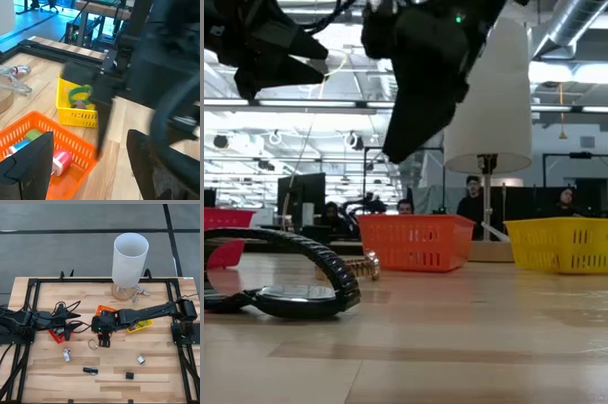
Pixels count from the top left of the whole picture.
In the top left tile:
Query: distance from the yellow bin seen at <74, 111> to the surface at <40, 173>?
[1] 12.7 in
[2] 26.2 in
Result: 1
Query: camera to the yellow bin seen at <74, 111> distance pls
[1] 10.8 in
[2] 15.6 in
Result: 2
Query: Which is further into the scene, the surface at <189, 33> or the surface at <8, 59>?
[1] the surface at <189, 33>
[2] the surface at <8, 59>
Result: 2
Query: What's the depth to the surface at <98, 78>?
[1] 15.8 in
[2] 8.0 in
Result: 2
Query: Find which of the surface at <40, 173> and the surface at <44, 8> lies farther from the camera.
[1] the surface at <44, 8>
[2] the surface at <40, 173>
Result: 1
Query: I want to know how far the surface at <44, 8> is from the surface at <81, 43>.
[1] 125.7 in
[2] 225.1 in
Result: 1
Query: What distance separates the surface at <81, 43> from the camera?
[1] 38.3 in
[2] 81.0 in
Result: 2
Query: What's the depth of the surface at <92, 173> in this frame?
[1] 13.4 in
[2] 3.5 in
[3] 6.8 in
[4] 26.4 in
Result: 1
